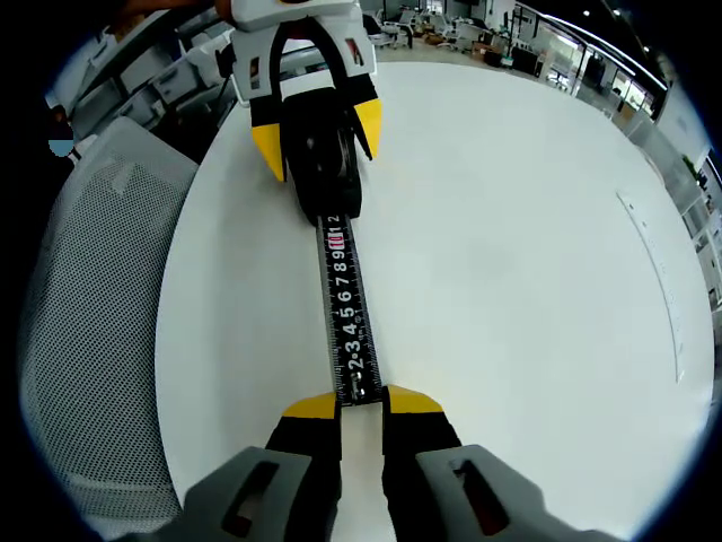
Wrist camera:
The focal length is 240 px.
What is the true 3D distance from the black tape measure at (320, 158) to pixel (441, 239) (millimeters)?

Just about 98 mm.

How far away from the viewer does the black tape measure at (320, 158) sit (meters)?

Looks like 0.128 m.

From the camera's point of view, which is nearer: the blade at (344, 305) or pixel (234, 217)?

The nearer one is the blade at (344, 305).

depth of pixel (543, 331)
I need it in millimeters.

Its depth is about 129 mm.

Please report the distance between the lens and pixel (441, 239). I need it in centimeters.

16.3 cm.

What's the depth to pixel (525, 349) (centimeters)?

The depth is 12.7 cm.

